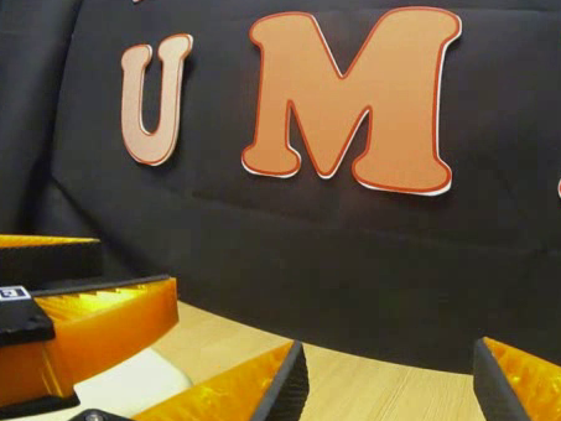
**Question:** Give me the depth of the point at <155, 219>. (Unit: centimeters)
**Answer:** 90.0 centimeters

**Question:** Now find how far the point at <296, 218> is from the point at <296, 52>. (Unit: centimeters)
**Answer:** 32.2 centimeters

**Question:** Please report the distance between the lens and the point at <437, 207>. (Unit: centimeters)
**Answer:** 55.4 centimeters

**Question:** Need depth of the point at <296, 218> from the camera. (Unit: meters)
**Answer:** 0.694 meters

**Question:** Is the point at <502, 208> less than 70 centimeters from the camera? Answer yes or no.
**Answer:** yes

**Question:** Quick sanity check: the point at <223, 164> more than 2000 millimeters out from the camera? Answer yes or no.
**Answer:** no

